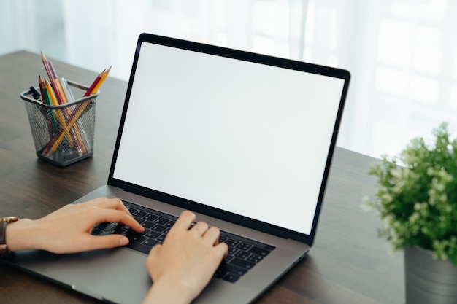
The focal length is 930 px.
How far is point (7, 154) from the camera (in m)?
1.598
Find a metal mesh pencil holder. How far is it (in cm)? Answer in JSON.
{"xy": [63, 126], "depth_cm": 152.5}
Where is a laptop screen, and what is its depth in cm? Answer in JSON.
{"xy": [230, 133], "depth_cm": 137.2}
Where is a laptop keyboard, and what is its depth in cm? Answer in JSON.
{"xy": [163, 224], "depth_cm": 134.6}
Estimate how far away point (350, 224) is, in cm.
137.2
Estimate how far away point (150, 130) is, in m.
1.439
